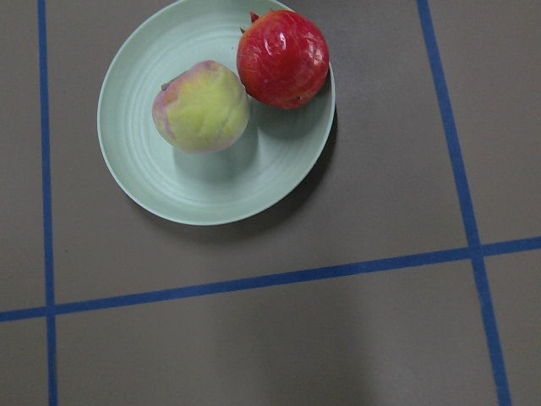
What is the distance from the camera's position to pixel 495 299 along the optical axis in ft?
1.077

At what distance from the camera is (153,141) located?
39.2 centimetres

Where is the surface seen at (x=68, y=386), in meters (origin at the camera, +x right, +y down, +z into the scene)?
(-0.198, 0.181, 0.382)

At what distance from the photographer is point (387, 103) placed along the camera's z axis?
0.365 metres

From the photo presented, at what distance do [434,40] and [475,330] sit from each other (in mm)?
263

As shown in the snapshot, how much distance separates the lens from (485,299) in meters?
0.329

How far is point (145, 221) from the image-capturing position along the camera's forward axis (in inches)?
15.39

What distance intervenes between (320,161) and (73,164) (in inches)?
10.22

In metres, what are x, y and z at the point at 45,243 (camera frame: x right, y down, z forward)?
(-0.235, 0.043, 0.407)

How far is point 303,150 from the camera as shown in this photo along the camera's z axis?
0.353 metres

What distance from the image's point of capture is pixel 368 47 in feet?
1.230

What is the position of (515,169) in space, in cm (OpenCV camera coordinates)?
(21.3, -2.8, 33.9)

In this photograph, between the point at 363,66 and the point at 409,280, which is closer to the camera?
the point at 409,280

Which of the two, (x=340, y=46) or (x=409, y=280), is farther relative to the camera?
(x=340, y=46)

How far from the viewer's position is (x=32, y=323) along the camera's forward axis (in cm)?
39.7

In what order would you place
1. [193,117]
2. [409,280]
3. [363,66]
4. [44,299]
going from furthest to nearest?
1. [44,299]
2. [363,66]
3. [409,280]
4. [193,117]

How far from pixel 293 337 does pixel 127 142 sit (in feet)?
0.810

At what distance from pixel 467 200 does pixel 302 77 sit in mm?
180

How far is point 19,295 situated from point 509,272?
470mm

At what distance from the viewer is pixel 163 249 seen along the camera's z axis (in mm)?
384

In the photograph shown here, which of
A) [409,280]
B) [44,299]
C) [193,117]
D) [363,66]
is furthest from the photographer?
[44,299]

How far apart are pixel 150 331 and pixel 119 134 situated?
7.69 inches
